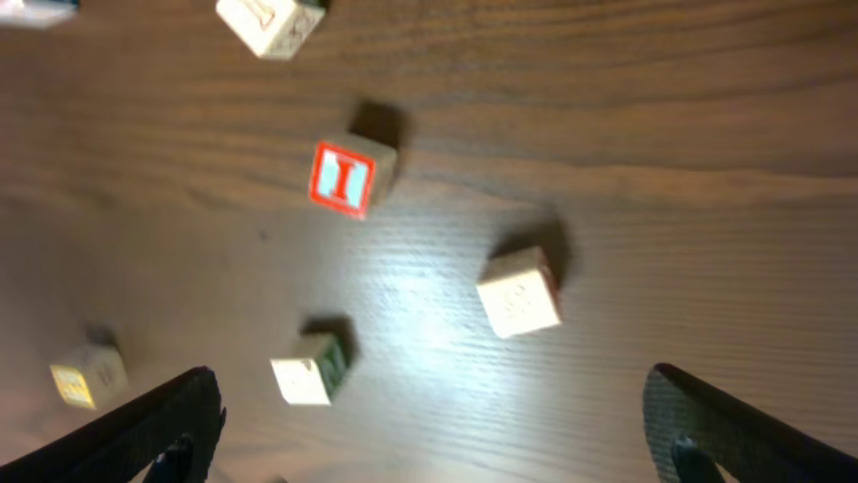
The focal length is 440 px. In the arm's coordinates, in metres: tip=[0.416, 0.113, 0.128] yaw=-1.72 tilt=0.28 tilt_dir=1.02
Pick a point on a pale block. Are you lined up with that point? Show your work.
Pale block: pixel (309, 373)
Going straight down, the gripper lands at: (496, 225)
Error right in the picture ≈ -0.099 m
Error up in the picture ≈ -0.089 m
Picture right, in the arm's axes = (cos(yaw), sin(yaw)) = (cos(-1.72), sin(-1.72)) = (-0.149, -0.989)
Picture up, in the arm's axes = (-sin(yaw), cos(yaw)) = (0.989, -0.149)
Move = error right · picture right + error up · picture up = -0.099 · (-0.149, -0.989) + (-0.089) · (0.989, -0.149) = (-0.073, 0.111) m
Target = tip + move = (0.416, 0.113) + (-0.073, 0.111) = (0.343, 0.224) m
Length of the move = √((-0.073)² + 0.111²) = 0.133 m
Lined up (within 0.02 m)? 0.133 ≥ 0.02, so no
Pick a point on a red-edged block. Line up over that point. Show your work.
Red-edged block: pixel (353, 165)
Going straight down, the gripper lands at: (496, 225)
Error right in the picture ≈ -0.063 m
Error up in the picture ≈ 0.033 m
Picture right, in the arm's axes = (cos(yaw), sin(yaw)) = (cos(-1.72), sin(-1.72)) = (-0.149, -0.989)
Picture up, in the arm's axes = (-sin(yaw), cos(yaw)) = (0.989, -0.149)
Move = error right · picture right + error up · picture up = -0.063 · (-0.149, -0.989) + 0.033 · (0.989, -0.149) = (0.042, 0.057) m
Target = tip + move = (0.416, 0.113) + (0.042, 0.057) = (0.458, 0.170) m
Length of the move = √(0.042² + 0.057²) = 0.071 m
Lined up to begin with (within 0.02 m)? 0.071 ≥ 0.02, so no
